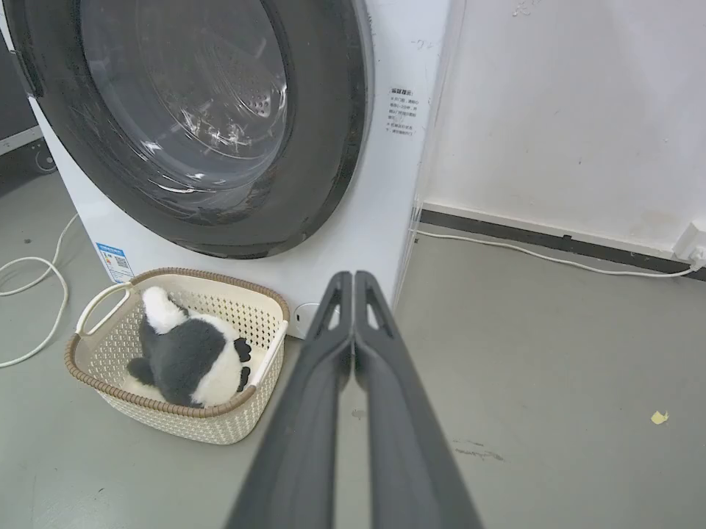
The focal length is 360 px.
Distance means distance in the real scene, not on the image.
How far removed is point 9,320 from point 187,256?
17.80 inches

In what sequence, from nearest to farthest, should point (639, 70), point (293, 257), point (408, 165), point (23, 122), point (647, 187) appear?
point (408, 165) → point (293, 257) → point (639, 70) → point (647, 187) → point (23, 122)

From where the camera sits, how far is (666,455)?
0.589 metres

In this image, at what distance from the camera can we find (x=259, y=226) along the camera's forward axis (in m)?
0.477

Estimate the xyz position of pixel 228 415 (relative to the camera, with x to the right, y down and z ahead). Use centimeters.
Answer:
(-16.5, 19.8, 47.1)

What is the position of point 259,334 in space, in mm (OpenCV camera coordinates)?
(-166, 123, 636)

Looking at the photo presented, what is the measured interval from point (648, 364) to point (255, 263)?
0.797 meters

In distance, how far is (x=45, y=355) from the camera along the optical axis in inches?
25.94

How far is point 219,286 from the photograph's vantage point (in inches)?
24.85

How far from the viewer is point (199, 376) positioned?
0.531m

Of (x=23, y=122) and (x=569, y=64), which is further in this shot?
(x=23, y=122)

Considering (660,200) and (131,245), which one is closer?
(131,245)

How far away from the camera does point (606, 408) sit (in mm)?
654

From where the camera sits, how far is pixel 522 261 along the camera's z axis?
969 mm

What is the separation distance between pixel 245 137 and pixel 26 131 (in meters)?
1.081

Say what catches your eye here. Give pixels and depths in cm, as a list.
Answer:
- wall socket (703, 242): 84.8 cm

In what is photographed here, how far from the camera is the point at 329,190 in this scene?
40.9 cm

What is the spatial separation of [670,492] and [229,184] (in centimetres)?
81.3
